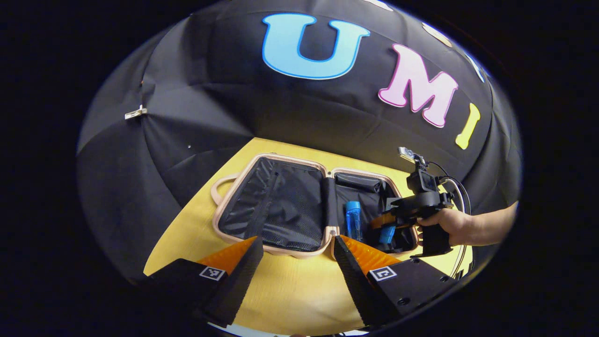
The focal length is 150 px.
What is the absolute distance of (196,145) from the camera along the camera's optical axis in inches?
21.46

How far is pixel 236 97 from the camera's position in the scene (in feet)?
1.512

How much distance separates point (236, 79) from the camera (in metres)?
0.396

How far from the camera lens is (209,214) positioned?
12.29 inches

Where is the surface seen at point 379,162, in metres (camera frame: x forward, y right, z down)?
(0.648, 0.362, -0.048)

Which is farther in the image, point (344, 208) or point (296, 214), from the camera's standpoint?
point (344, 208)

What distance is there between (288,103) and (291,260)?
0.520 meters

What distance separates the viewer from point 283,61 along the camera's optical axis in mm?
334

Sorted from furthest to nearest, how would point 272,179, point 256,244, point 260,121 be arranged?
1. point 260,121
2. point 272,179
3. point 256,244

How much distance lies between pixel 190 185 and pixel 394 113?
85.4cm

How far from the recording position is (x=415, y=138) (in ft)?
1.612

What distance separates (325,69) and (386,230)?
510mm

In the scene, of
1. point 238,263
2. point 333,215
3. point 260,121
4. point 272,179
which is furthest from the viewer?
point 260,121

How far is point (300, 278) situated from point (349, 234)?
17.5cm

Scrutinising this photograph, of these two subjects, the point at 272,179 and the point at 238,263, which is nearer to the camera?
the point at 238,263

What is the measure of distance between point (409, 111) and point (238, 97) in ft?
2.081

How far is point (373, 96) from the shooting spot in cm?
40.2

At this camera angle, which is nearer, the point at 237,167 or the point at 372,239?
the point at 372,239

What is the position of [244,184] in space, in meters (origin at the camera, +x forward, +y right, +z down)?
(0.355, -0.143, 0.036)

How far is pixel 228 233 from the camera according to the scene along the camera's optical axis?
0.831ft

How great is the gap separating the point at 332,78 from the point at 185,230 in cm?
61.8

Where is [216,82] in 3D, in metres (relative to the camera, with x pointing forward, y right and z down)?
(0.400, -0.319, -0.376)

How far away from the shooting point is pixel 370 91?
389 millimetres
